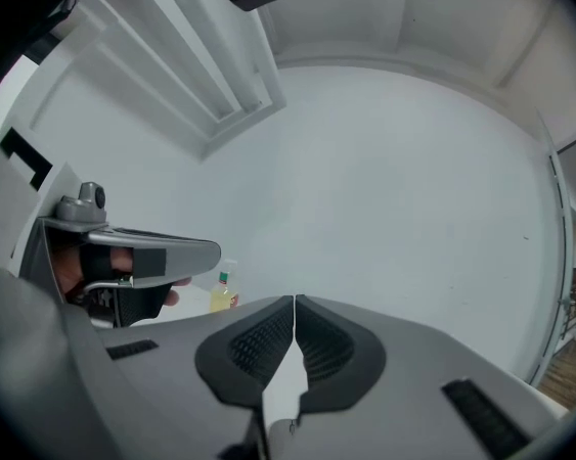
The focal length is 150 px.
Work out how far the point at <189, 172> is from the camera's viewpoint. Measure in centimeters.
88.9
